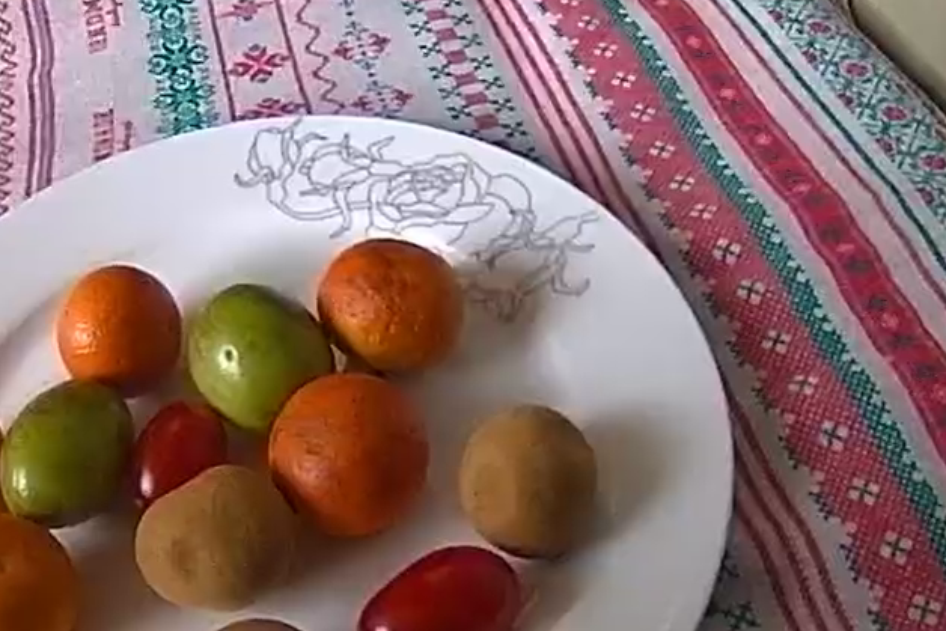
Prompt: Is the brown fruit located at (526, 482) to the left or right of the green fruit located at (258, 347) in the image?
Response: right

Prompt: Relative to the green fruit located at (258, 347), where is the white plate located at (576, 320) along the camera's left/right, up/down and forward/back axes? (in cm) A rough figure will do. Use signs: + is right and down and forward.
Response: 7, -1, 2

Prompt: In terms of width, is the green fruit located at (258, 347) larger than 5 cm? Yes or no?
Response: no

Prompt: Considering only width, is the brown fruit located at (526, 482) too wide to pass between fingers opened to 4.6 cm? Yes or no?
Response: no

